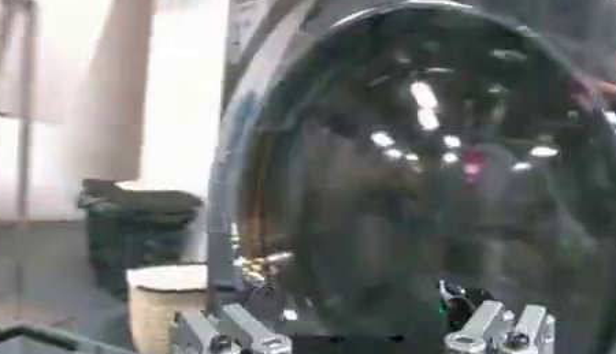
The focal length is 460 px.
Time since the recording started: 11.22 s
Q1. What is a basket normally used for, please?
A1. Holding or carrying things

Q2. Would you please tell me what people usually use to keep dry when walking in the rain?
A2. An umbrella or a raincoat

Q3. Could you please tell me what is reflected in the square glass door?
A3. The glass door is actually round, and bright lights are reflected in it.

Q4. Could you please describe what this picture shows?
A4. A large, round, dark glass door with bright lights reflected in it fills much of the view, with metallic gripper fingers at the bottom and containers standing on the floor to the left.

Q5. Say which is more distant from the camera: point (266, 85) or point (405, 82). Answer in a sentence.
A5. Point (266, 85) sits farther back.

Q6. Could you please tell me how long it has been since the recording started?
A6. It has been 11.22 s since the recording started.

